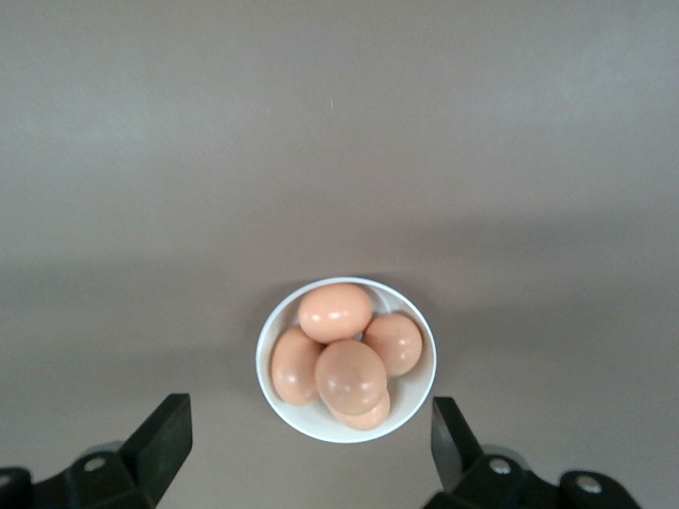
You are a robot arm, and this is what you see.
What is the depth value of pixel [572, 408]? (in cm)
33.2 centimetres
What's the depth to pixel [486, 309]? (in cm)
31.3 centimetres
Quick one: depth of pixel [367, 165]? (in cm)
29.0 centimetres
Could you estimate how far pixel [61, 97] is from the camera? (in cm)
27.8 centimetres
